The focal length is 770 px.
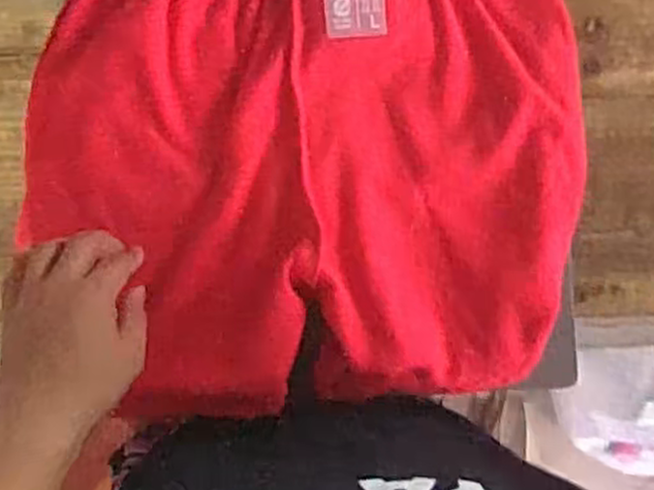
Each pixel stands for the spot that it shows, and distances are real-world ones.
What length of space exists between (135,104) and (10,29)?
0.232m

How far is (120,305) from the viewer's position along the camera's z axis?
513mm

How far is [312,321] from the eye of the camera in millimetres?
551

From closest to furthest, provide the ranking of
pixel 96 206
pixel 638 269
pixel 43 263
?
pixel 43 263
pixel 96 206
pixel 638 269

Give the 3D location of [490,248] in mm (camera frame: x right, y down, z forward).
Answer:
(122, 1, 584)

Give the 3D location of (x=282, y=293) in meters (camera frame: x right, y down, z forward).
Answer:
(-0.032, 0.034, 0.553)

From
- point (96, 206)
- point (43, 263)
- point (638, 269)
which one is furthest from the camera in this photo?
point (638, 269)

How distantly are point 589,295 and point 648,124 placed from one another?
0.178 metres

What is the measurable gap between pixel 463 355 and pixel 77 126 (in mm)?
331

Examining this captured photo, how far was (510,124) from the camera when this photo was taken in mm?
587

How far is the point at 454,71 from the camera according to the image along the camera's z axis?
1.918ft

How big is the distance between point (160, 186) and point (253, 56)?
0.397 ft

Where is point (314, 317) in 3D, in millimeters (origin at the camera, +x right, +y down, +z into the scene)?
(-10, 50, 551)

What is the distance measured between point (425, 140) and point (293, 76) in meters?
0.112

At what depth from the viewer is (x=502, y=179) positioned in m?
0.588

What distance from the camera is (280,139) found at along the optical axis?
0.575m

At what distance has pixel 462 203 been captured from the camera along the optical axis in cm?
58.6

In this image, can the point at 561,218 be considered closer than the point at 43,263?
No

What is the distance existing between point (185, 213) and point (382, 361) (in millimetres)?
179

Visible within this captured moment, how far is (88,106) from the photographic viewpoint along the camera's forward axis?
21.84 inches

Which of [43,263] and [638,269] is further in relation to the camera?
[638,269]

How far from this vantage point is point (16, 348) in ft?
1.577

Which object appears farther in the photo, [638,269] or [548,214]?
[638,269]
